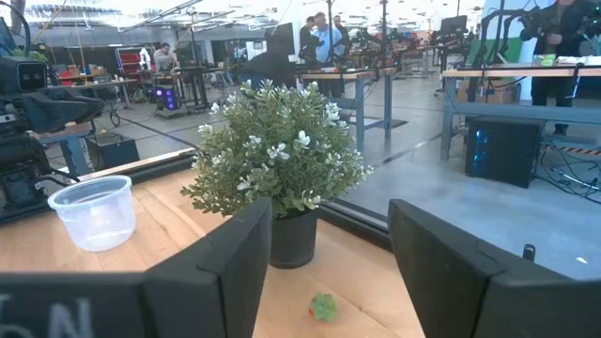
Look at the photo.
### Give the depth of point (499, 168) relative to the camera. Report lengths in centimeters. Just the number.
245.4

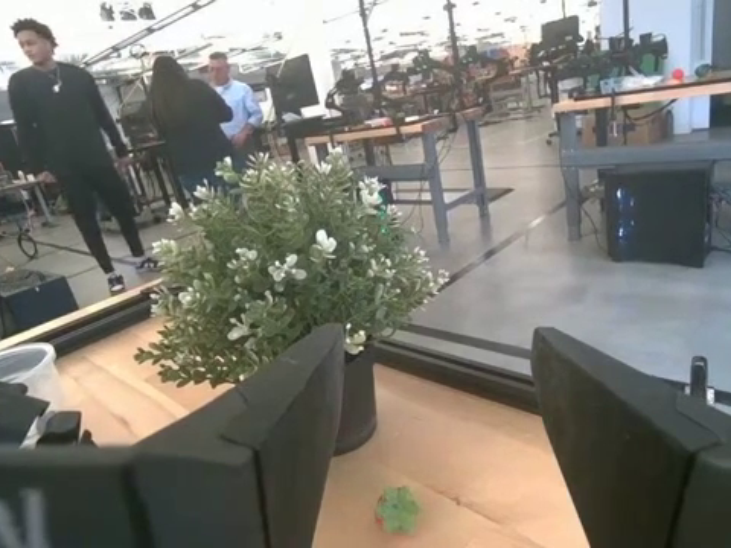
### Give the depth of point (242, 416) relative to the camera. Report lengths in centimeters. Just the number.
6.6

